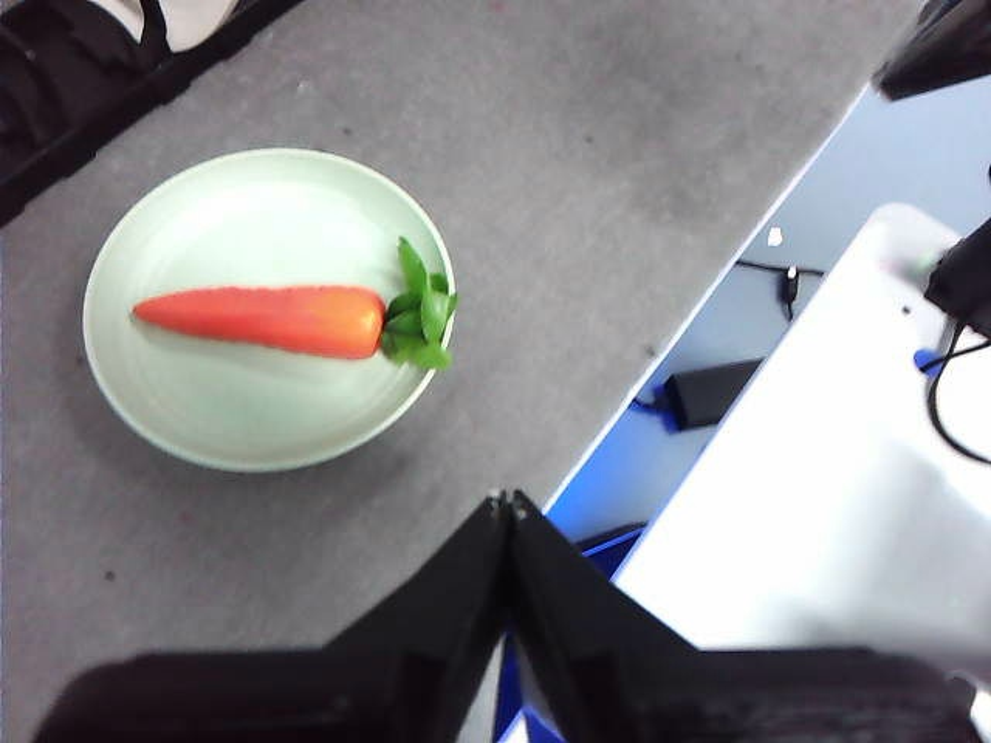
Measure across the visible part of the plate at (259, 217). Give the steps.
Actual span ≈ 19.4 cm
Edge pixels: (226, 469), (303, 151)
Span in pixels = √((303 - 226)² + (469 - 151)²) = 327 px
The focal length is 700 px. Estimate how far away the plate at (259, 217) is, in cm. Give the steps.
Depth = focal length · actual span / span in pixels = 700 · 19.4 / 327 = 41.5 cm
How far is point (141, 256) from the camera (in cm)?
40.1
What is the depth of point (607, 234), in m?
0.462
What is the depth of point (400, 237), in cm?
42.5
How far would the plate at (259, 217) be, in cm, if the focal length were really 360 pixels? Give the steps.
Depth = focal length · actual span / span in pixels = 360 · 19.4 / 327 = 21.4 cm
